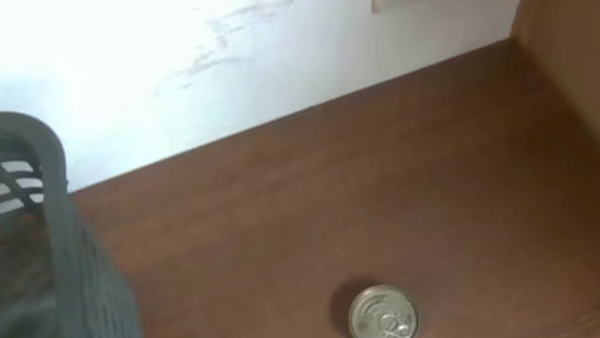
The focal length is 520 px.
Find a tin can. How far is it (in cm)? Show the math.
Pixel: (383, 316)
Opposite edges: (349, 321), (417, 321)
Size in pixels = 417 − 349 = 68 px
Real size ≈ 7.2 cm
Depth = focal length × real size ÷ size in pixels = 520 × 7.2 ÷ 68 = 55.1 cm
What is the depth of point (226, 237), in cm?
66.1
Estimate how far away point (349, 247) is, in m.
0.637
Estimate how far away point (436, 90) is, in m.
0.739
